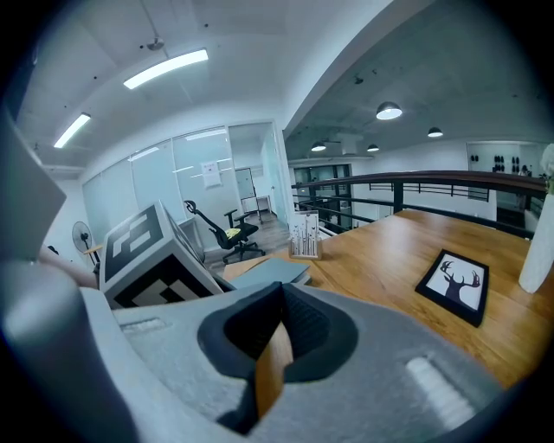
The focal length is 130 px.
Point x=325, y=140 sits 453 cm from the camera.
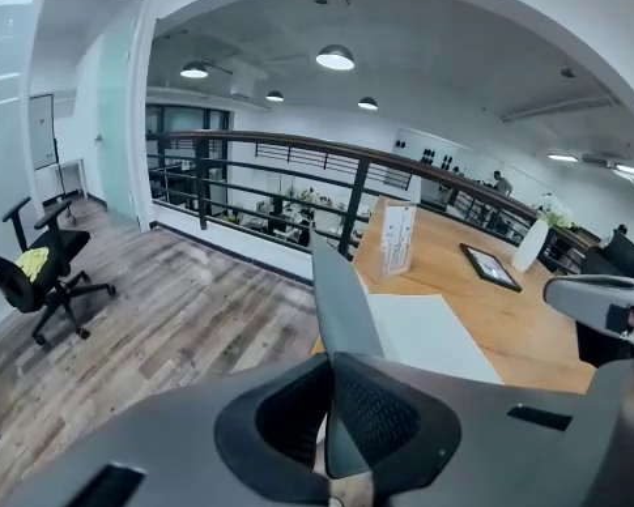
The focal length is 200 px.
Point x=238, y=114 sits 576 cm from the camera.
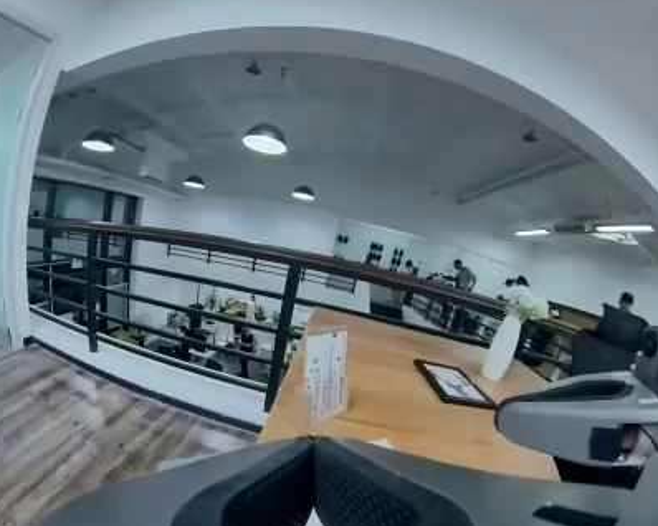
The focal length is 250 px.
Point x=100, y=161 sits 366 cm from the camera.
